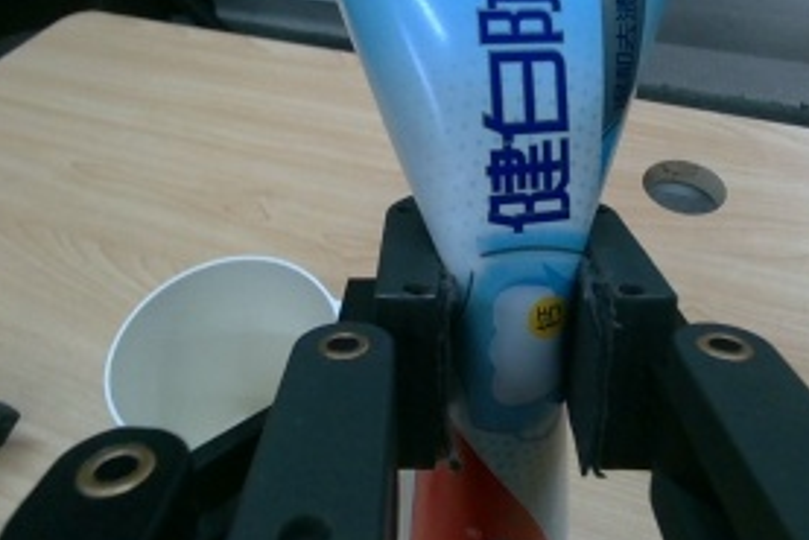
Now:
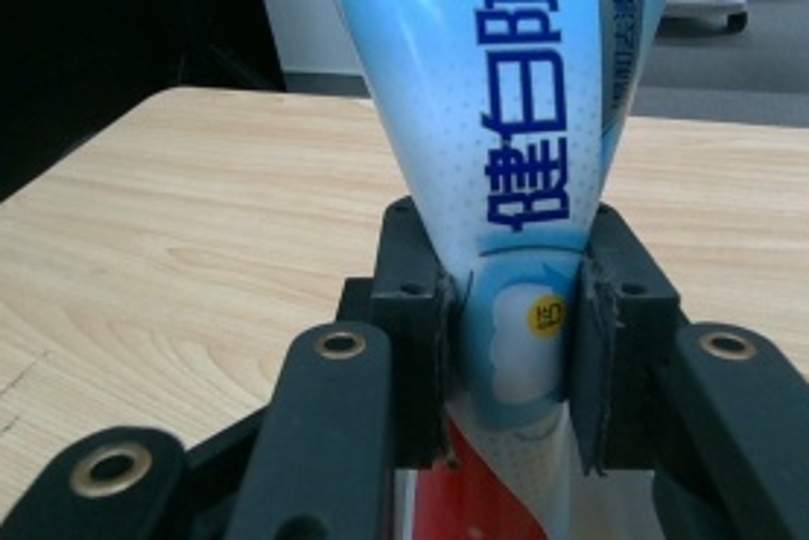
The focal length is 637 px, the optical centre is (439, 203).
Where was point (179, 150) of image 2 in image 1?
[87, 74]
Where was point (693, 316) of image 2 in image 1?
hidden
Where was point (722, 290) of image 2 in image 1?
hidden
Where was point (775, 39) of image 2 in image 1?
out of view
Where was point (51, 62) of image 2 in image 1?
out of view
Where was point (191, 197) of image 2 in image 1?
[95, 118]
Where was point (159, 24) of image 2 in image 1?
out of view
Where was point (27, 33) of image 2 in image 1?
out of view
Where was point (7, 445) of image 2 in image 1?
out of view
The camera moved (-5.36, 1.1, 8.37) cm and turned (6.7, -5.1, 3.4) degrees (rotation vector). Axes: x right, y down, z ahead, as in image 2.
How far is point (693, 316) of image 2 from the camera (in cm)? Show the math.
Match in image 1: hidden, so can't triangulate
Estimated depth ≈ 27.4 cm
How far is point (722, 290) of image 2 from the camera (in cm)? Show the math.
Match in image 1: hidden, so can't triangulate
Estimated depth ≈ 28.3 cm
